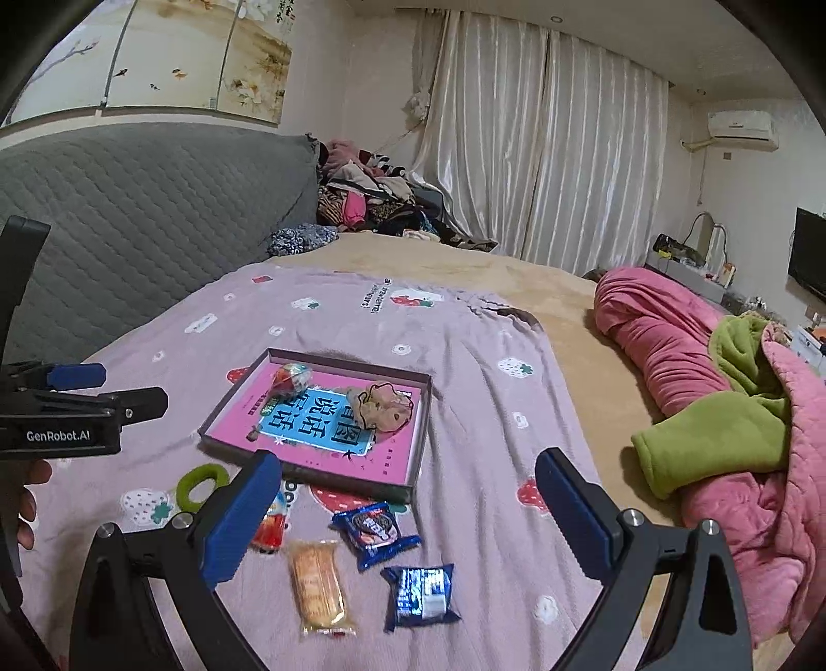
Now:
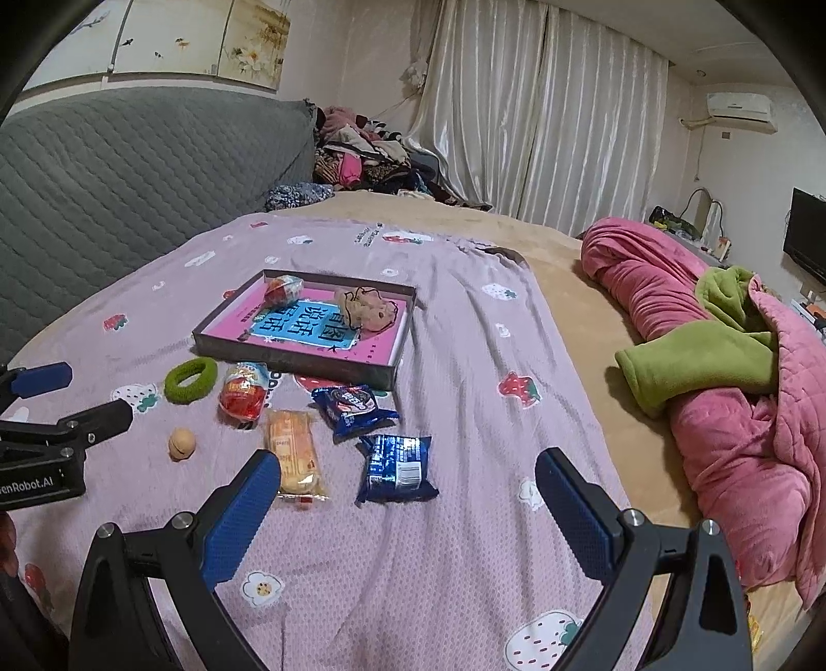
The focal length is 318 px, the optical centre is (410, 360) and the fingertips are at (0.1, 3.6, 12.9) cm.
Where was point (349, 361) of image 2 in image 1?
[366, 475]
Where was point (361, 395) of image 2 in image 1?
[383, 521]
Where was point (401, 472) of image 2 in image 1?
[427, 605]
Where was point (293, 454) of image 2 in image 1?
[322, 594]
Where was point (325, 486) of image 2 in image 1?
[354, 617]
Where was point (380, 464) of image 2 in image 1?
[407, 598]
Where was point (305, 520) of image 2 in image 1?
[339, 647]
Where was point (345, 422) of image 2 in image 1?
[369, 554]
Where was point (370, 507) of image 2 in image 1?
[397, 632]
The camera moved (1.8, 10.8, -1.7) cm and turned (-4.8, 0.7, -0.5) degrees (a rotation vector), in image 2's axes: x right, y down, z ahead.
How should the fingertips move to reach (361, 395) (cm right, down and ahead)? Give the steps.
Match in image 1: (383, 521)
Lens distortion: too large to triangulate
Depth by eye: about 33.8 cm
Right of the camera = (x - centre x) * depth / focal length = (361 - 410) * 33.8 / 318 = -5.2 cm
Down from the camera = (y - centre y) * depth / focal length = (395 - 360) * 33.8 / 318 = 3.7 cm
Offset = (right, down, depth) - fingertips = (-5.2, 3.7, 33.8) - (0.1, 3.6, 12.9) = (-5.3, 0.1, 20.9) cm
Would the fingertips close on that exact spot? no
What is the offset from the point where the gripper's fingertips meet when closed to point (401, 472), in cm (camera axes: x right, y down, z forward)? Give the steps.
Match in image 1: (427, 605)
Lens distortion: too large to triangulate
Depth by eye: about 26.1 cm
Right of the camera: about -0.7 cm
Down from the camera: about 9.6 cm
Offset = (right, down, depth) - fingertips = (-0.7, 9.6, 26.1) - (0.1, 3.6, 12.9) = (-0.8, 6.0, 13.2) cm
Would the fingertips close on that exact spot? no
